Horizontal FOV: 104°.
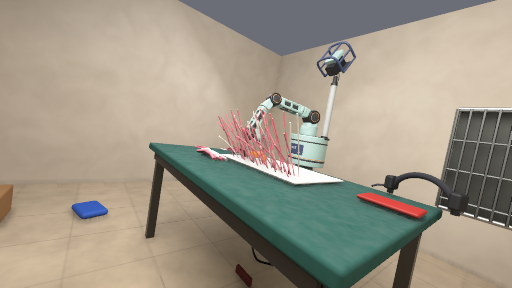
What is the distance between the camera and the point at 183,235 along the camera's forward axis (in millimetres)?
1709

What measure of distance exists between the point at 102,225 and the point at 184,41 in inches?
99.76

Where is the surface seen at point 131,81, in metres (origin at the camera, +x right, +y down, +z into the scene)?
(-1.620, -0.813, 2.615)

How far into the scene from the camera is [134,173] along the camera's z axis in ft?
9.176

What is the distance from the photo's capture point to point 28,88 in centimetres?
207.6

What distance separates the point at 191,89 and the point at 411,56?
116.27 inches

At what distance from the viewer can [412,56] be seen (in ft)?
7.881

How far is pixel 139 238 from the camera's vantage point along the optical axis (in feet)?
5.138

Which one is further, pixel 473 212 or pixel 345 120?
pixel 345 120

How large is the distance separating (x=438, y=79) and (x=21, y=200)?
4316 millimetres

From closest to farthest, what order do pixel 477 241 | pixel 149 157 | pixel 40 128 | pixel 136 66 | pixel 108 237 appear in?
pixel 108 237 < pixel 477 241 < pixel 40 128 < pixel 136 66 < pixel 149 157

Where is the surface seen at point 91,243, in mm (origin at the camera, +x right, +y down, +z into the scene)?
(-1160, 701, 1417)

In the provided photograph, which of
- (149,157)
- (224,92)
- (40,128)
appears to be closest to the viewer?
(40,128)

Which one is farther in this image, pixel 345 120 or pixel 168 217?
pixel 345 120

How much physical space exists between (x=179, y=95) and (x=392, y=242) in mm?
3071

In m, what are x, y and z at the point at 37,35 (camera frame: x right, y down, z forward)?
(-2.238, -1.112, 2.060)

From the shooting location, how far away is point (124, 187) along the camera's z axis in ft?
8.349

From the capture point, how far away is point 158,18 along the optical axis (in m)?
2.697

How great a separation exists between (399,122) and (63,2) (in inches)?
157.42

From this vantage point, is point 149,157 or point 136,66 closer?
point 136,66

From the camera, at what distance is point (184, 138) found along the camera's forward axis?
10.357ft

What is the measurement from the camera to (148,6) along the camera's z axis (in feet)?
8.556

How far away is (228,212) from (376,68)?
2.917m
